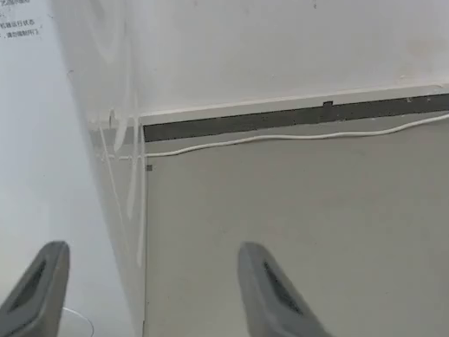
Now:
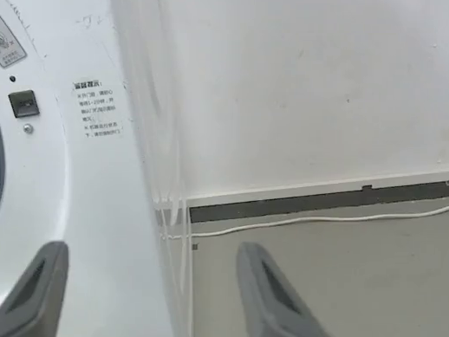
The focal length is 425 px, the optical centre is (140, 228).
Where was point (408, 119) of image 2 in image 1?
[375, 29]
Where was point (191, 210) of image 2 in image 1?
[145, 128]
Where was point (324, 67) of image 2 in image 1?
out of view
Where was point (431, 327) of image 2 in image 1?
[379, 247]
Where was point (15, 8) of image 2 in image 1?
out of view
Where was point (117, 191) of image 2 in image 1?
[42, 108]
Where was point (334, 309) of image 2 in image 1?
[286, 231]
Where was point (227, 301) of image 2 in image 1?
[180, 225]
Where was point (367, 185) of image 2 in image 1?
[327, 101]
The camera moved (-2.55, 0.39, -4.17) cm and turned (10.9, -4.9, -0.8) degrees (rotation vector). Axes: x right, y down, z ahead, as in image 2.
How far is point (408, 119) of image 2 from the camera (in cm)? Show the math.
Same point in image 1: (375, 29)
Lens distortion: small
Corrected for the turn = (375, 29) rotated by (-10.9, 4.9, 0.8) degrees = (409, 117)
Parallax in y = 117 - 119 = -2 px, too small to triangulate
Depth by eye ≈ 84.7 cm
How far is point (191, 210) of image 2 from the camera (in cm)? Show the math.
Same point in image 1: (145, 128)
Lens distortion: small
Corrected for the turn = (145, 128) rotated by (-10.9, 4.9, 0.8) degrees = (182, 211)
Parallax in x = 182 - 191 = -9 px, too small to triangulate
Depth by eye ≈ 101.2 cm
